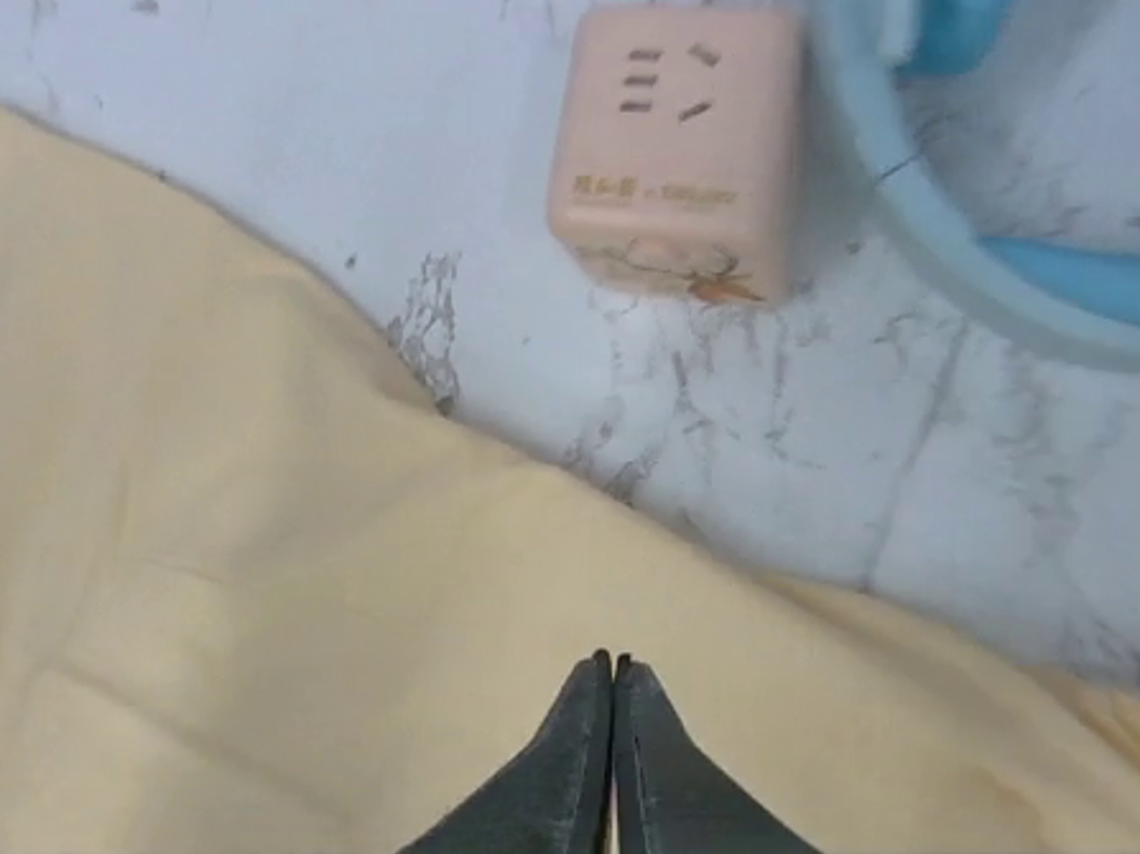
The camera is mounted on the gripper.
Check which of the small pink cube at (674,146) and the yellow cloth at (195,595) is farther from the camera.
That's the yellow cloth.
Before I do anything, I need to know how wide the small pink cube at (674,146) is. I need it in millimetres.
My estimate is 57 mm.
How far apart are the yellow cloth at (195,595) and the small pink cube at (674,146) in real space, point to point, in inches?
Around 8.1 in.
